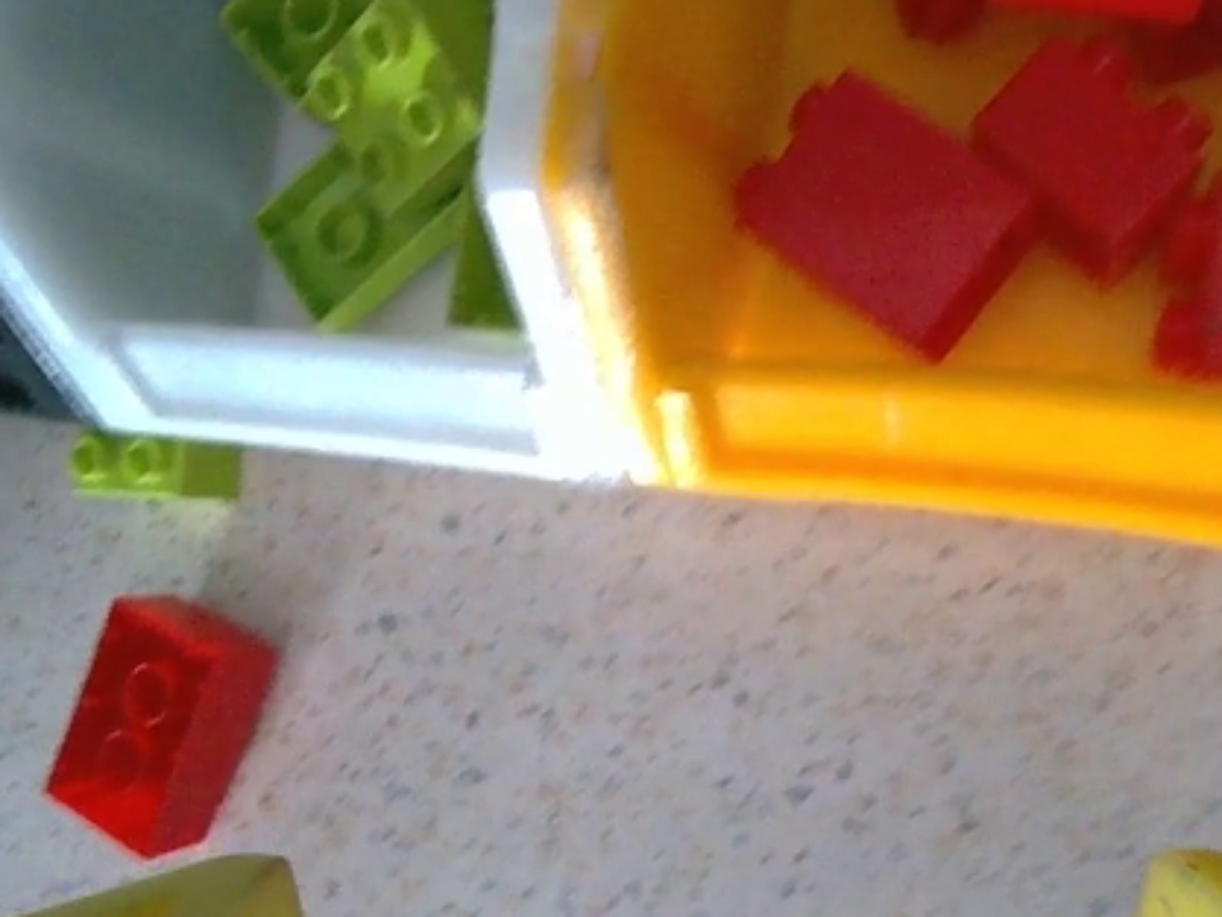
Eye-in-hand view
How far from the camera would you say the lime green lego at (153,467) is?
24.8 cm.
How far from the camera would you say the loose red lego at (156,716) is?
24.4 cm.
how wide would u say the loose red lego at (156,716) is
3.7 cm.
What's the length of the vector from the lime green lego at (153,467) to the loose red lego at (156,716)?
5.4 cm.
